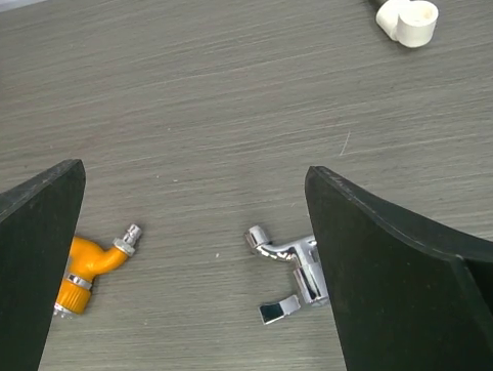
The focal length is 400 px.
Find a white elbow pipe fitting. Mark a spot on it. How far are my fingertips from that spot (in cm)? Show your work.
Where the fingertips would meet: at (192, 175), depth: about 14.9 cm
White elbow pipe fitting: at (408, 22), depth: about 38.0 cm
Forward = object depth - fingertip depth = 38.0 - 14.9 = 23.1 cm
Right of the fingertips: about 20.2 cm
Down from the fingertips: about -11.8 cm
Total distance = sqrt(forward^2 + right^2 + down^2) = sqrt(23.1^2 + 20.2^2 + (-11.8)^2) = 32.9 cm
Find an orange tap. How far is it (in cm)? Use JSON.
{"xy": [90, 260], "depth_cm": 38.4}
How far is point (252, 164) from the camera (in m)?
0.41
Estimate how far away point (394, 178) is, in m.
0.37
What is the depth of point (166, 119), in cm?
46.5
